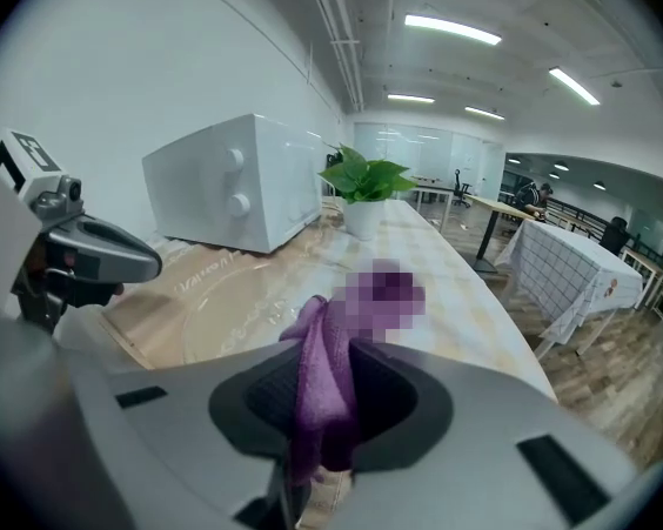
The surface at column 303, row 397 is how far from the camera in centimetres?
around 7.8 cm
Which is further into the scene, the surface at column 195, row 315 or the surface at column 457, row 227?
the surface at column 457, row 227
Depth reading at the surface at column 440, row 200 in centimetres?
around 432.8 cm
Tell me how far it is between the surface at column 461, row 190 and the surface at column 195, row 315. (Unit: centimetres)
around 622.5 cm
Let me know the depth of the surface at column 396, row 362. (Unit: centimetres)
around 7.1 cm
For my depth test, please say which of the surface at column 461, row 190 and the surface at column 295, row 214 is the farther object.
the surface at column 461, row 190
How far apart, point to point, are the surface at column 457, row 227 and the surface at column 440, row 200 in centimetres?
around 191.9 cm
